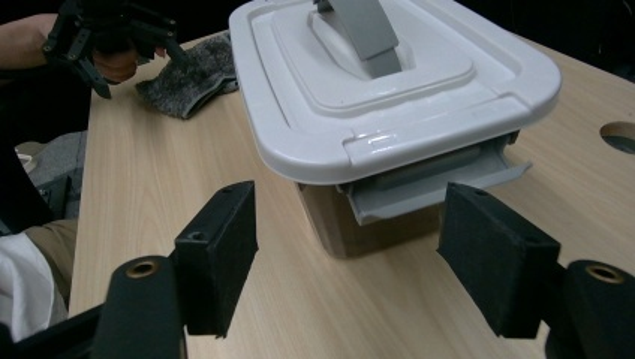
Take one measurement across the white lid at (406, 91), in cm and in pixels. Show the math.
True span ~ 16.8 cm
Endpoints: (241, 91), (556, 91)
Apparent span = 556 - 241 = 315 px
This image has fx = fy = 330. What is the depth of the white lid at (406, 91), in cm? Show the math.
Distance = focal length * true span / apparent span = 330 * 16.8 / 315 = 17.6 cm
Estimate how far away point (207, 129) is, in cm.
40.7
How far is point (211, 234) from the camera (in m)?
0.07
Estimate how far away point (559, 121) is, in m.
0.34
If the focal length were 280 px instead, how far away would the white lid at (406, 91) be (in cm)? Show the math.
Distance = focal length * true span / apparent span = 280 * 16.8 / 315 = 14.9 cm
